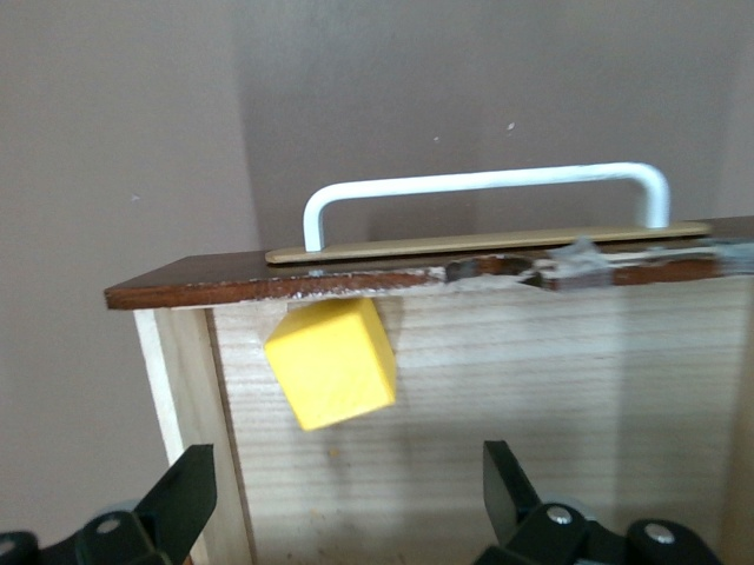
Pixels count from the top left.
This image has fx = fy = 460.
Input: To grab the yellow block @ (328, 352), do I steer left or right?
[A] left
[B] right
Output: [A]
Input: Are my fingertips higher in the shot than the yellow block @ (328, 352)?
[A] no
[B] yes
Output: [A]
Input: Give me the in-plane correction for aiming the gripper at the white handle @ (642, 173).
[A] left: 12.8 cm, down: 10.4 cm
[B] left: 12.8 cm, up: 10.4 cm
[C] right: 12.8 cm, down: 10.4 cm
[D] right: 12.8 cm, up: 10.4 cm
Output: [D]
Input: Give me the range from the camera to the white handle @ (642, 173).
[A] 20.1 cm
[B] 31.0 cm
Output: [A]
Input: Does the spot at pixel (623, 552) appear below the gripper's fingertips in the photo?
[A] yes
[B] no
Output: [A]
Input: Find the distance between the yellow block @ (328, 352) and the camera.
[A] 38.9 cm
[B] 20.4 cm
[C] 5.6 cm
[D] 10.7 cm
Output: [B]
